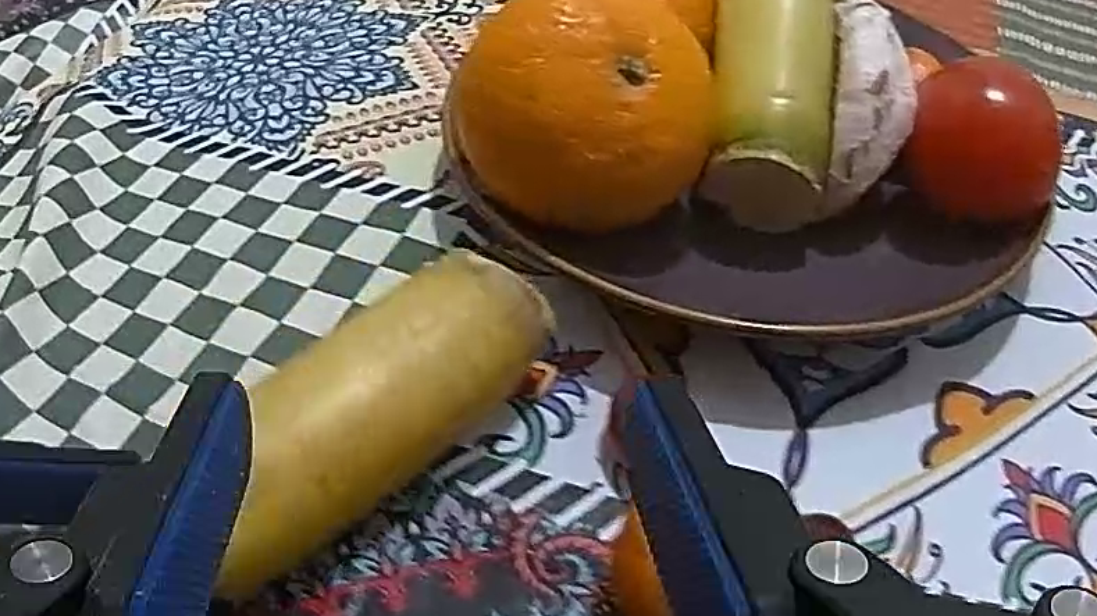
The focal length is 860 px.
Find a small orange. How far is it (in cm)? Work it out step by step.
Pixel: (583, 91)
Edges: (449, 104), (713, 104)
Apparent span = 713 - 449 = 264 px
Actual span ≈ 6.7 cm
Depth = focal length × actual span / apparent span = 860 × 6.7 / 264 = 21.8 cm
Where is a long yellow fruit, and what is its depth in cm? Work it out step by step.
Pixel: (374, 398)
Edges: (305, 349), (409, 481)
Apparent span = √((409 - 305)² + (481 - 349)²) = 168 px
Actual span ≈ 3.5 cm
Depth = focal length × actual span / apparent span = 860 × 3.5 / 168 = 17.9 cm
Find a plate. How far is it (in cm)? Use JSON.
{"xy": [884, 266], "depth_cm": 21.2}
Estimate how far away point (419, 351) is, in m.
0.177
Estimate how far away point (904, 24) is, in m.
0.292
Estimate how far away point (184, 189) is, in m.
0.291
